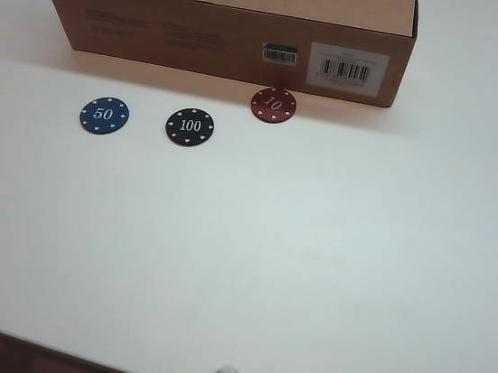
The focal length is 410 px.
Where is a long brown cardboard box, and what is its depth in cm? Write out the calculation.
Location: (233, 41)
Opposite edges: (96, 53), (411, 53)
Apparent size = 411 - 96 = 315 px
Actual size ≈ 27.0 cm
Distance = focal length · actual size / apparent size = 410 · 27.0 / 315 = 35.1 cm
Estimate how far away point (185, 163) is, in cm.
31.4
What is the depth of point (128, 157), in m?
0.316
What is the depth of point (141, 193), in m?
0.299
